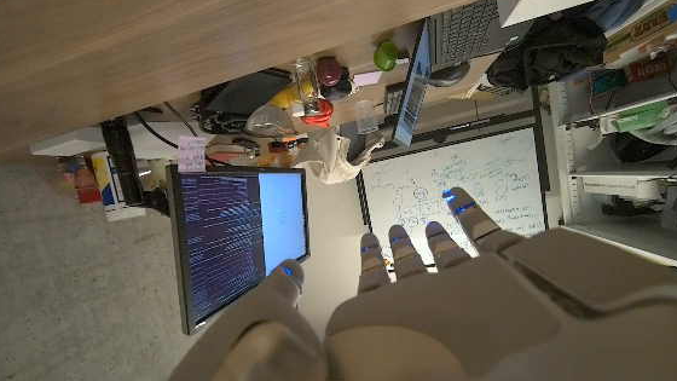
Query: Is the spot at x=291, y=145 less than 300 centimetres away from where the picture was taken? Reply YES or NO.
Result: YES
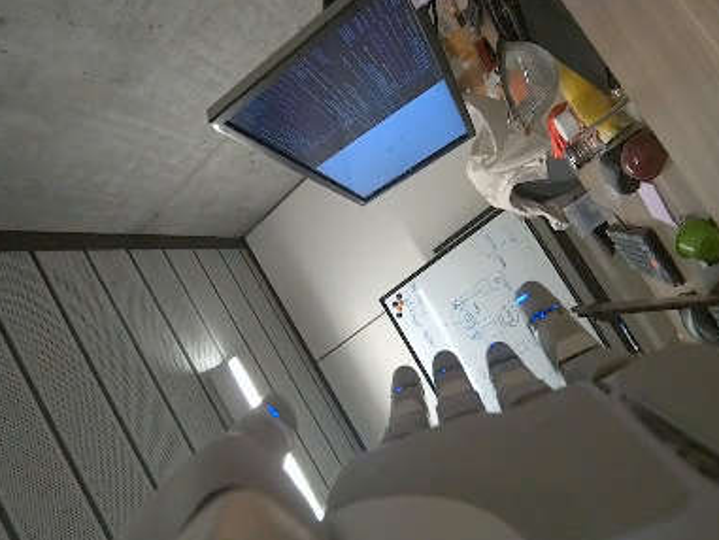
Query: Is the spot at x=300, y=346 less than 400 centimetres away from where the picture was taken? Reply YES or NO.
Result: YES
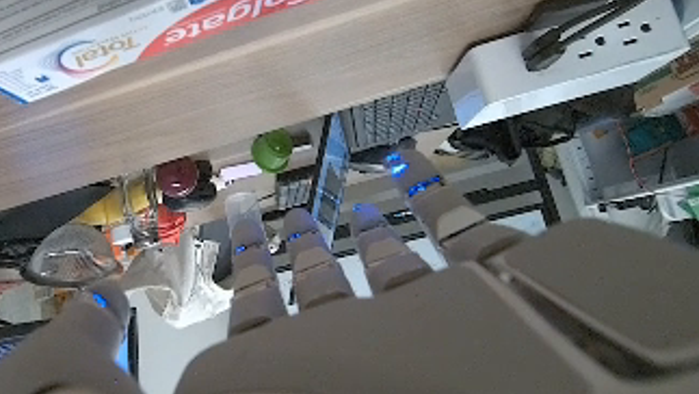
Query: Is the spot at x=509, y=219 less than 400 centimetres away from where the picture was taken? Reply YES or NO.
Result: YES
